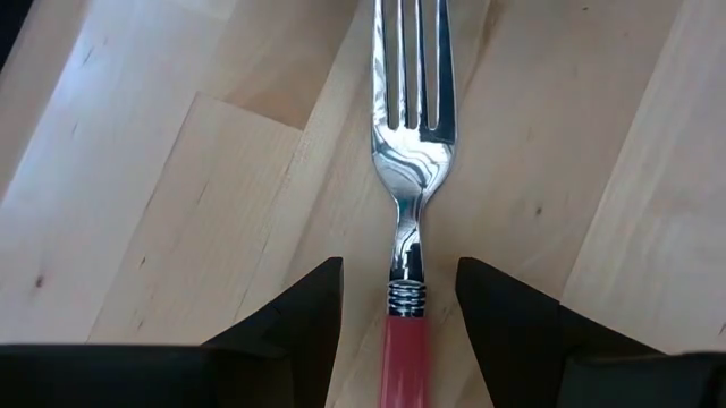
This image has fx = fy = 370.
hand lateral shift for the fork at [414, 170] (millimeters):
3 right
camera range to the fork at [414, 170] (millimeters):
98
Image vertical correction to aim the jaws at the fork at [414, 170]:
up
